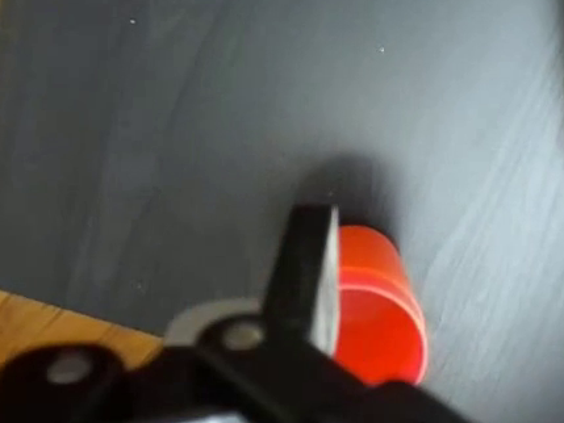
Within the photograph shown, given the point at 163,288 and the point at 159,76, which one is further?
the point at 163,288

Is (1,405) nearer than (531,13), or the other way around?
(1,405)

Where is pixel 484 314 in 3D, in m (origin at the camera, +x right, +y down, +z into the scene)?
(0.123, 0.063, 0.582)

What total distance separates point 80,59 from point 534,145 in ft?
0.844

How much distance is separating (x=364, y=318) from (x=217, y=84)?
15.2 cm

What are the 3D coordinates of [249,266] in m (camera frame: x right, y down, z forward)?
(-0.018, 0.032, 0.582)

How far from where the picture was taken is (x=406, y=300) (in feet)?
1.579

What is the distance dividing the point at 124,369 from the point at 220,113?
435 millimetres

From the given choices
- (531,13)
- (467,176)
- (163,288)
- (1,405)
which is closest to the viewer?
(1,405)

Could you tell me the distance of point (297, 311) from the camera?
0.127 meters

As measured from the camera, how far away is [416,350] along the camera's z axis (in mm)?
483

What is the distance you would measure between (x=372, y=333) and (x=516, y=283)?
0.354 feet

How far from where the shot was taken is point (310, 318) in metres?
0.127

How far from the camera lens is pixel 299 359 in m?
0.113

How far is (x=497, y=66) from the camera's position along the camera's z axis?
0.524 meters

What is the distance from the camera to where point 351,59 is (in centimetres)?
52.9

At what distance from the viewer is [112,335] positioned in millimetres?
1143

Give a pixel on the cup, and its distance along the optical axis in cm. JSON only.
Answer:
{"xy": [380, 326], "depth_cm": 51.4}
